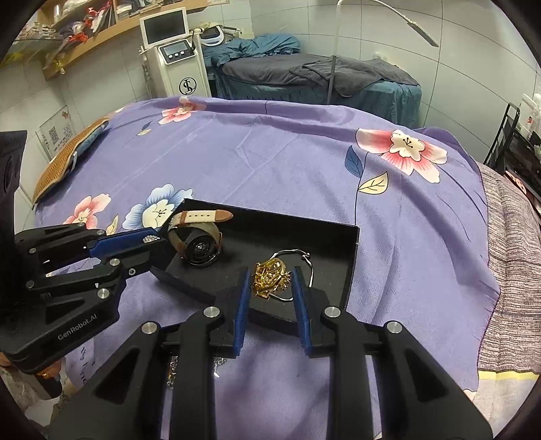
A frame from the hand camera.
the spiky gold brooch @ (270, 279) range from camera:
0.114 m
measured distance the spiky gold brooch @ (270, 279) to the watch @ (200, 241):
0.137 m
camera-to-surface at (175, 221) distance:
0.184 m
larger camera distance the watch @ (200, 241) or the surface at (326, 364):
the watch @ (200, 241)
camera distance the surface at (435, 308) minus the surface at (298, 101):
-0.704 m
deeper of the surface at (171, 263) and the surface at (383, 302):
the surface at (171, 263)
